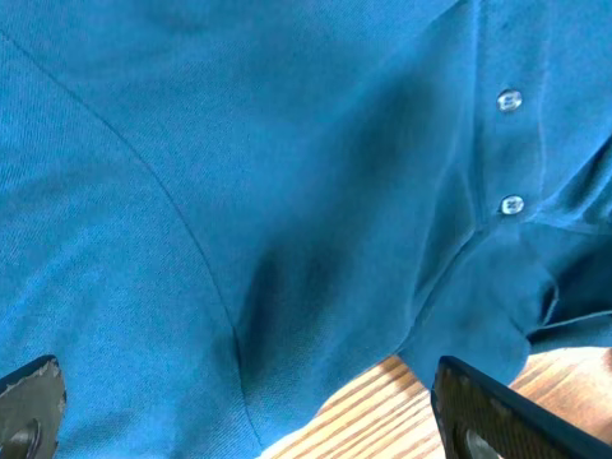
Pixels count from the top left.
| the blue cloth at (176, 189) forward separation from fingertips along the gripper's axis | 4 in |
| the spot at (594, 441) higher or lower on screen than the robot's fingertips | lower |
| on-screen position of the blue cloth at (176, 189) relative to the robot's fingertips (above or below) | above |
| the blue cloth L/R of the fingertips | left |
